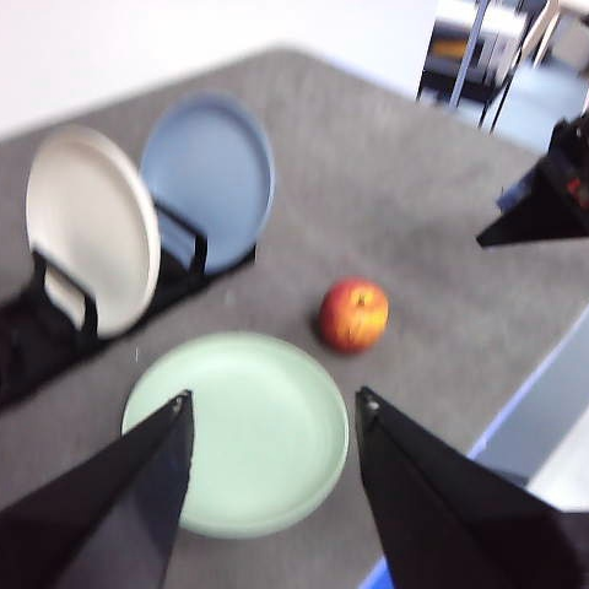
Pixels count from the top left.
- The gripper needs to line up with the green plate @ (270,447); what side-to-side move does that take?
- left by 0.4cm
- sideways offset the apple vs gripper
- right by 8.0cm
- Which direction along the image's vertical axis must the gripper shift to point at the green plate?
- down
